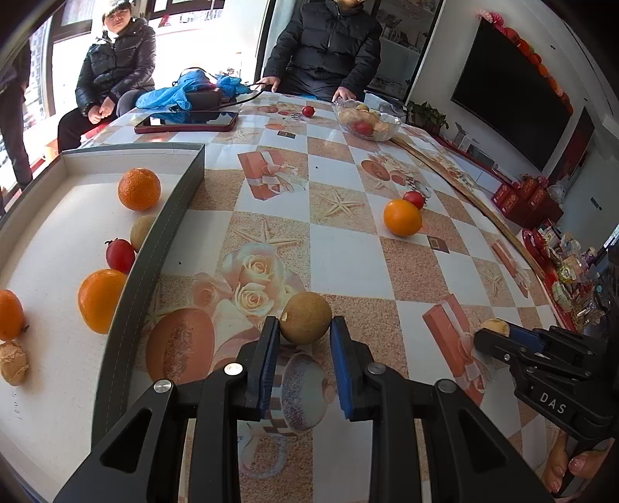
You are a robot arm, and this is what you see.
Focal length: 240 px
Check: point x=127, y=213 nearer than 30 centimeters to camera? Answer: yes
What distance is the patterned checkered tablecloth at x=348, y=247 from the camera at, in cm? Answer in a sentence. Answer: It's about 19 centimeters away.
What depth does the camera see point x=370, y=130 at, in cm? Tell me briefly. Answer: Roughly 34 centimeters.
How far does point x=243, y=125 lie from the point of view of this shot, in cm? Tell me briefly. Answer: Roughly 30 centimeters from the viewpoint.
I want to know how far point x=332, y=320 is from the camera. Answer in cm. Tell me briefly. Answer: Estimated at 12 centimeters.
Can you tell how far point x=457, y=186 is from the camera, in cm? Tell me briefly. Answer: Roughly 33 centimeters.
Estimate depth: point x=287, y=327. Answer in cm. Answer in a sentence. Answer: It's about 11 centimeters away.
